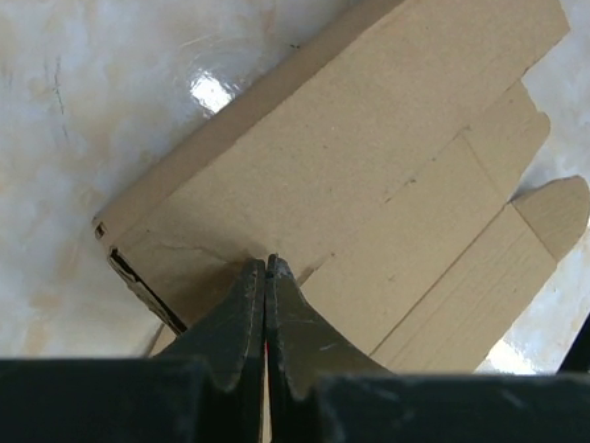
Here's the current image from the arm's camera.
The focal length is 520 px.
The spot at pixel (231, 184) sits 141 mm from the camera.
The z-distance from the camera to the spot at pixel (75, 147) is 210 mm.
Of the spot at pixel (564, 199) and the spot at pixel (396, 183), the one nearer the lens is the spot at pixel (396, 183).
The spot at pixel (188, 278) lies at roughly 139 mm from the camera.
